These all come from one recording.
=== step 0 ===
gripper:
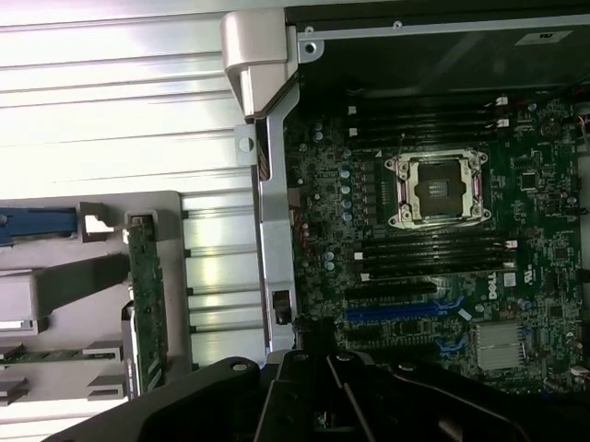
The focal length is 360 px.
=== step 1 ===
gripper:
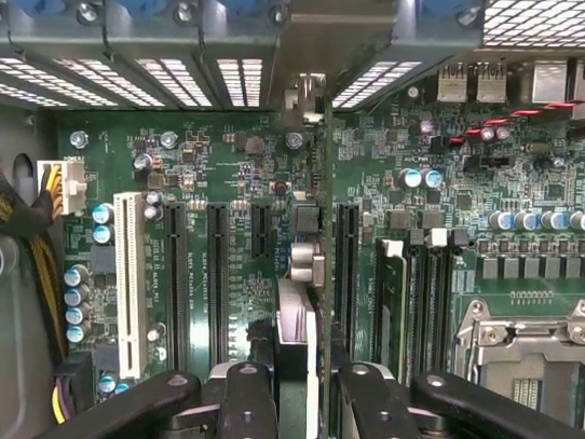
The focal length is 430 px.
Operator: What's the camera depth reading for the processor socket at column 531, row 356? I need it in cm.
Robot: 21.8 centimetres
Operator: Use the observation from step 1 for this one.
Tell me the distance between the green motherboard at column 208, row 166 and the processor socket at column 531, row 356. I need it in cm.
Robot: 18.5 centimetres
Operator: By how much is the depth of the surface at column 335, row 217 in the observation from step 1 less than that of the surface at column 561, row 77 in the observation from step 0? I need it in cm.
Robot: 12.2 centimetres
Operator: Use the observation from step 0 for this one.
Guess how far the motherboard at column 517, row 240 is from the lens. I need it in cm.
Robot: 35.5 centimetres
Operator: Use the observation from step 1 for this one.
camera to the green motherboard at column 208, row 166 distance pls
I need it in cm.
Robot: 19.7 centimetres
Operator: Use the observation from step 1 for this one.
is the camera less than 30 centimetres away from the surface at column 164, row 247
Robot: yes
